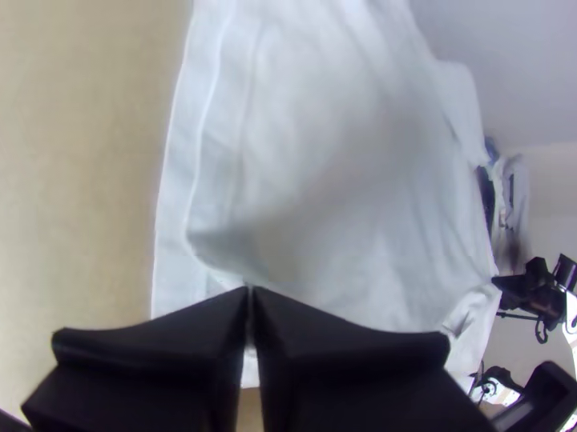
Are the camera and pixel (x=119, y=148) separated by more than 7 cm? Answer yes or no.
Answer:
yes
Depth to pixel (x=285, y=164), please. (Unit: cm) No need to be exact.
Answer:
17 cm
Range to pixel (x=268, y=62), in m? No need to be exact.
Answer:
0.16 m
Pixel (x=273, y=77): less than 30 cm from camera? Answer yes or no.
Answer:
yes
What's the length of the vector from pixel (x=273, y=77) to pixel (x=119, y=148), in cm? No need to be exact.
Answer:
11 cm
